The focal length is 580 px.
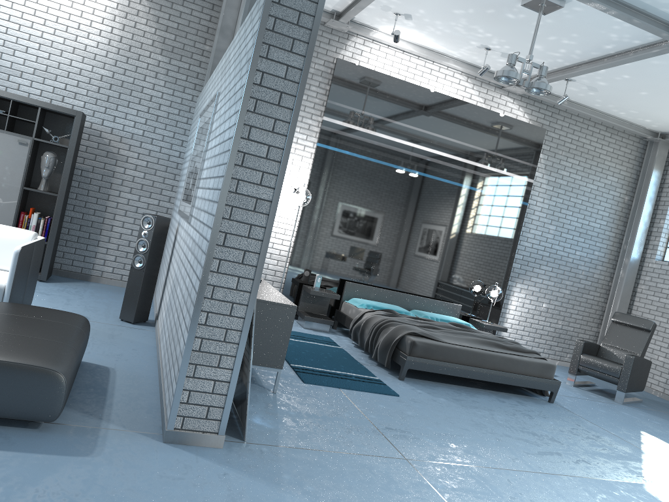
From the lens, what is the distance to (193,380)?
309 cm

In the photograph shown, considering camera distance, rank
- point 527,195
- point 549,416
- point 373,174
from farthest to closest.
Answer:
1. point 527,195
2. point 373,174
3. point 549,416

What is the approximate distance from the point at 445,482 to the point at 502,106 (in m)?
6.49

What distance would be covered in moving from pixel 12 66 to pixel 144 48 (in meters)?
1.47

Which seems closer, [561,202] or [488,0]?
[488,0]

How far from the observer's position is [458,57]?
796 centimetres

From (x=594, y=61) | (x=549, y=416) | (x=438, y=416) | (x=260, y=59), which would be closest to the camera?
(x=260, y=59)

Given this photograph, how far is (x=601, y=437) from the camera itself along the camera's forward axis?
5370mm

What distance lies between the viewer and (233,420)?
362 centimetres

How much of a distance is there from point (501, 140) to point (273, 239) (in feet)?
12.0

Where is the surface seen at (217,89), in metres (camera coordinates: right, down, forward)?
(-0.93, -1.29, 4.64)

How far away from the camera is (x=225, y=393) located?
3.15 metres

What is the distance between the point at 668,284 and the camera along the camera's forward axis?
8.83m

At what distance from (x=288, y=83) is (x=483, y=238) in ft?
19.8

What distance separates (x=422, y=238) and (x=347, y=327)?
5.98 ft

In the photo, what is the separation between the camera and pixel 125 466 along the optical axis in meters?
2.72

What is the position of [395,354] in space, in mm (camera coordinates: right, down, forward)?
(627, 1062, 5943)

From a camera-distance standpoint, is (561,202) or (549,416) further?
(561,202)

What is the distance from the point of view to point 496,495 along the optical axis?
3.43 metres

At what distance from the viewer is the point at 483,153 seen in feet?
27.5

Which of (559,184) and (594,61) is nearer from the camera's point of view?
(594,61)

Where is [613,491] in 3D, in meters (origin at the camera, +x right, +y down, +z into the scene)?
(1.91, 1.65, 3.97)

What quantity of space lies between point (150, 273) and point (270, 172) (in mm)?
2879
